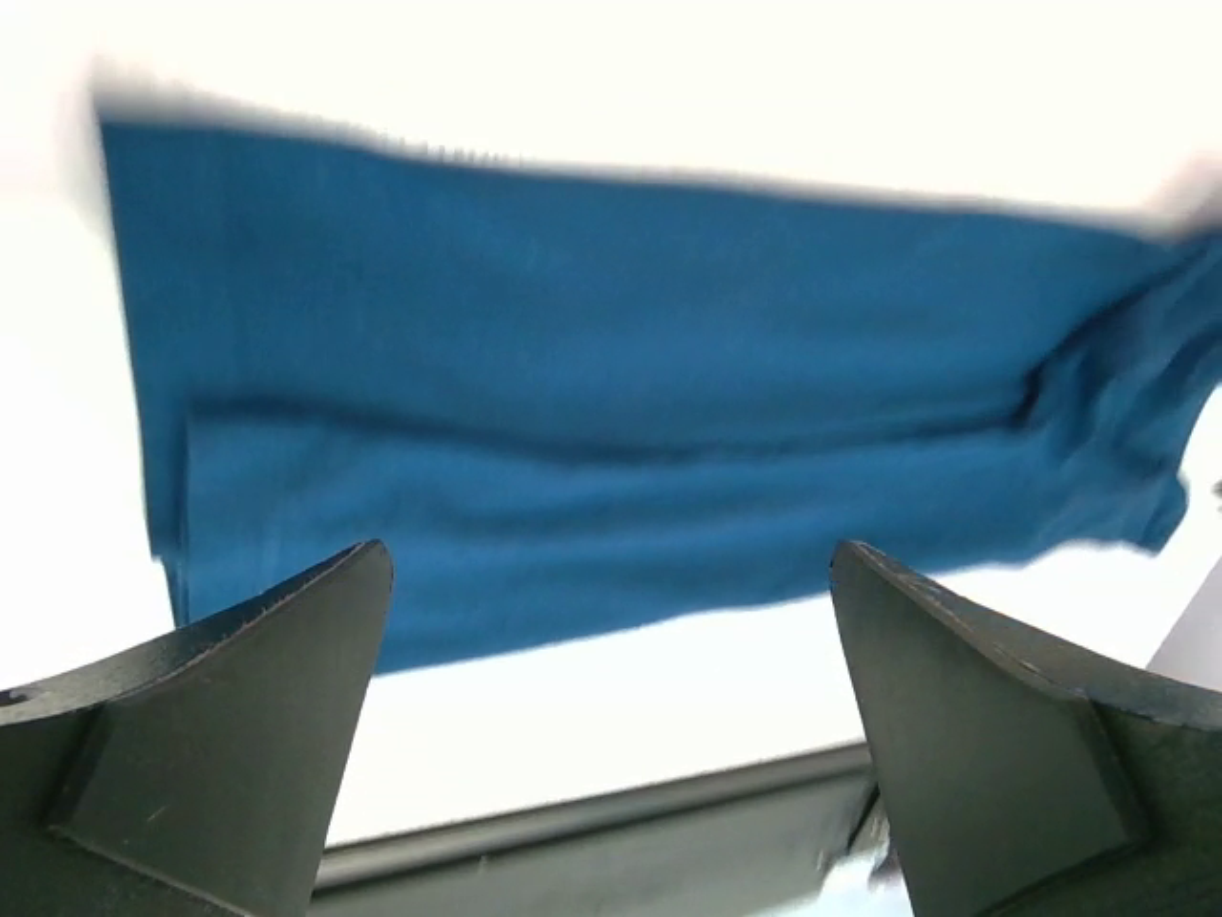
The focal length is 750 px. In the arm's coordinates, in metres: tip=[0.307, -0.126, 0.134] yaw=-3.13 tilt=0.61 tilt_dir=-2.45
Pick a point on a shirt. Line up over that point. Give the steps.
Shirt: at (629, 402)
Spot straight below the gripper: (425, 369)
Gap right in the picture ~ 0.074 m
Gap up in the picture ~ -0.027 m
Picture right, in the arm's axes = (cos(yaw), sin(yaw)) = (cos(-3.13), sin(-3.13)) = (-1.000, -0.012)
Picture up, in the arm's axes = (-sin(yaw), cos(yaw)) = (0.012, -1.000)
Move = gap right * picture right + gap up * picture up = 0.074 * (-1.000, -0.012) + (-0.027) * (0.012, -1.000) = (-0.074, 0.026) m
Goal = tip + move = (0.307, -0.126) + (-0.074, 0.026) = (0.233, -0.100) m
Distance to move = sqrt((-0.074)**2 + 0.026**2) = 0.078 m
Already lined up (within 0.02 m)? 0.078 >= 0.02, so no
